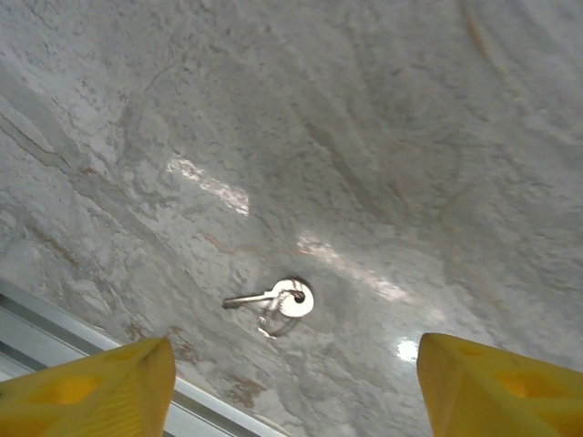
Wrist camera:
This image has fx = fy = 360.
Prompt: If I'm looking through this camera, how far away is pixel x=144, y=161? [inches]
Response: 5.5 inches

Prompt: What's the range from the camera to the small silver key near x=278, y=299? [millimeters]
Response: 148 millimeters

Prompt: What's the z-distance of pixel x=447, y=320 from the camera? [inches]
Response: 5.5 inches

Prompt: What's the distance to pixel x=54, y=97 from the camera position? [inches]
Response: 5.4 inches

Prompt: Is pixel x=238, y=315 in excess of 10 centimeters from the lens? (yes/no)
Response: Yes

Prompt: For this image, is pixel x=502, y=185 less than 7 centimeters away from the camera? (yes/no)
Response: No

